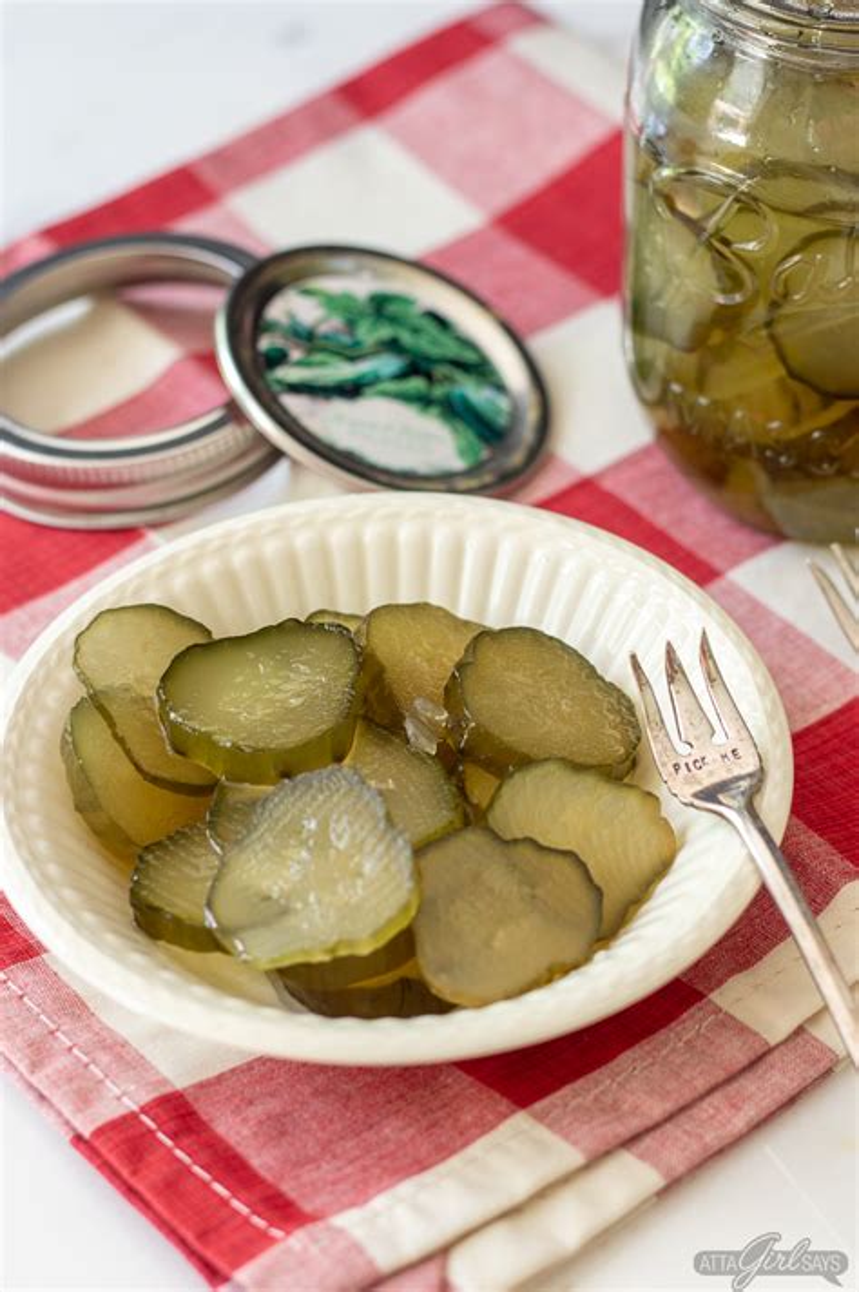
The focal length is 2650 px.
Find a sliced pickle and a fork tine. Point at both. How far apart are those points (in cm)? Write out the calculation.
Sliced pickle: at (314, 874), depth ≈ 44.9 cm
Fork tine: at (655, 720), depth ≈ 49.1 cm
Difference in the image plane ≈ 6.6 cm
Depth difference = 49.1 - 44.9 = 4.2 cm
Straight-line distance = √(difference in the image plane² + depth difference²) = √(6.6² + 4.2²) = 7.8 cm
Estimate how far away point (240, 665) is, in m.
0.49
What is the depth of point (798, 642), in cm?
56.8
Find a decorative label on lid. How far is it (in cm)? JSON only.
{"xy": [383, 376], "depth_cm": 62.7}
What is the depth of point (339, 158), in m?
0.72
